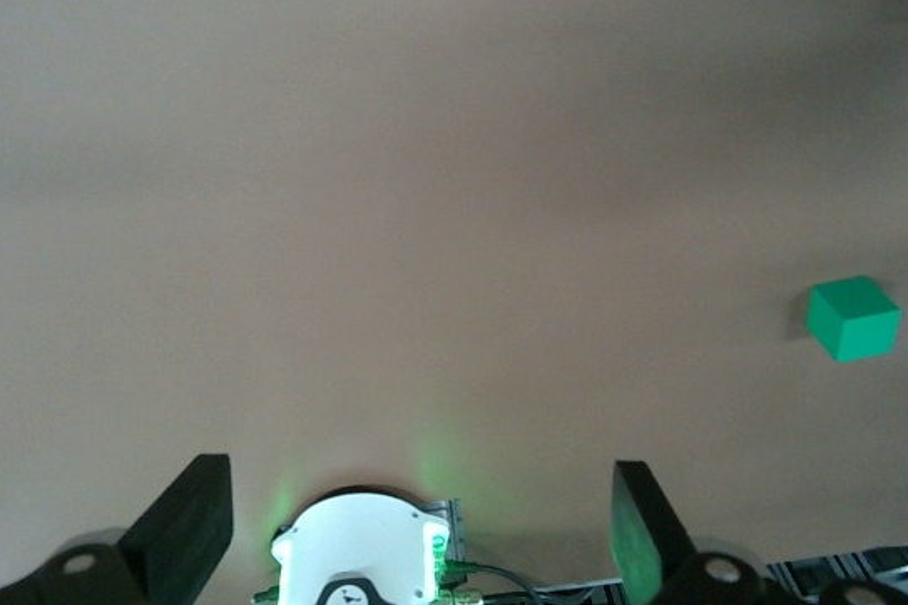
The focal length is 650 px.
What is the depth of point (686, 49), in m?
0.45
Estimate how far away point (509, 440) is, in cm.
64.9
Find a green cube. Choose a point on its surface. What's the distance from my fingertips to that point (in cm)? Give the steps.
Where the fingertips would meet: pixel (422, 496), depth: about 16.4 cm
Green cube: pixel (853, 318), depth: about 53.9 cm
Forward = object depth - fingertip depth = 53.9 - 16.4 = 37.5 cm
Right of the fingertips: about 33.8 cm
Down from the fingertips: about -0.6 cm
Total distance = sqrt(forward^2 + right^2 + down^2) = sqrt(37.5^2 + 33.8^2 + (-0.6)^2) = 50.5 cm
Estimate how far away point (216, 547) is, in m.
0.14
